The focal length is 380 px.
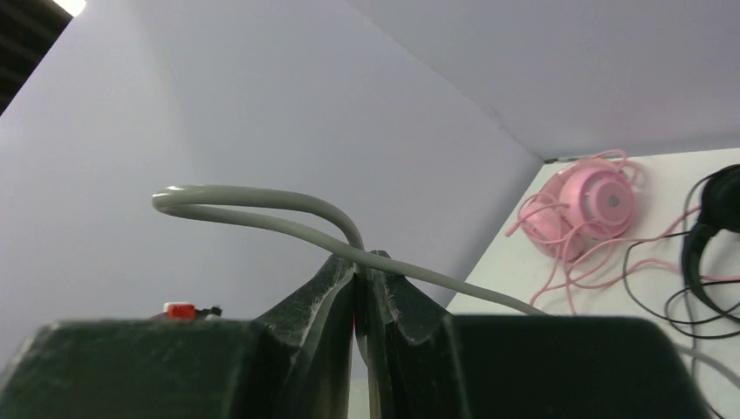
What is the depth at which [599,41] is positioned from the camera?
0.479 metres

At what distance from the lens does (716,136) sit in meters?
0.497

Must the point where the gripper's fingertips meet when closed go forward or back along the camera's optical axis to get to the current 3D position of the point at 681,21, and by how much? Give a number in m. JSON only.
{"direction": "forward", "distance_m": 0.241}

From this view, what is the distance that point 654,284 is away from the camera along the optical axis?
0.450 meters

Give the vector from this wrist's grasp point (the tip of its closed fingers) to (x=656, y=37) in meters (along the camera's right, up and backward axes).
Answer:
(0.331, 0.213, -0.274)

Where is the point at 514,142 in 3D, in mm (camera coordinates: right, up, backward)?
(335, 151, -861)

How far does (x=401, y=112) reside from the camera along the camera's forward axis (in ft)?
2.657

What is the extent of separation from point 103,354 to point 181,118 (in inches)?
31.41

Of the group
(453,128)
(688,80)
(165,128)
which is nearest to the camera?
(688,80)

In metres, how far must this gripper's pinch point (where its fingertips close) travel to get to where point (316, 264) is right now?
0.666

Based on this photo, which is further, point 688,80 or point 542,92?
point 542,92

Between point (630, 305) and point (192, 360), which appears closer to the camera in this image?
point (192, 360)

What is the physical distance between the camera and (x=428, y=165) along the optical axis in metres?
0.829

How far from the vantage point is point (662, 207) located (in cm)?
50.9

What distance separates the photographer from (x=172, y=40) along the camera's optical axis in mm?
716

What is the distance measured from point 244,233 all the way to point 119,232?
232 millimetres

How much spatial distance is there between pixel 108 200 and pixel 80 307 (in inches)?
8.43

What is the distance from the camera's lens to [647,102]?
521mm

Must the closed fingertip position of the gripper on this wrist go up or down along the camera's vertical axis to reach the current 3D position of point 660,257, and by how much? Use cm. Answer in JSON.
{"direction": "down", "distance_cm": 4.3}

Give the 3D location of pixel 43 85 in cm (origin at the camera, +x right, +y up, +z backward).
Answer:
(-59.1, 22.6, -68.2)

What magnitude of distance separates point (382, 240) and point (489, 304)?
25.1 cm

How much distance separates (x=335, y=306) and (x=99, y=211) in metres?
0.802

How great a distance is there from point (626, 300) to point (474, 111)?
19.87 inches

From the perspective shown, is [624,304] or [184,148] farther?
[184,148]

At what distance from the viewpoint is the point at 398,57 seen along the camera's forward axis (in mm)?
801

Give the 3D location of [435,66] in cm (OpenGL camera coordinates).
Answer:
(14.4, 30.3, -80.5)

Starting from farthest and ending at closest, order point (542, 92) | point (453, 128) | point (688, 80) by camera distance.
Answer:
1. point (453, 128)
2. point (542, 92)
3. point (688, 80)
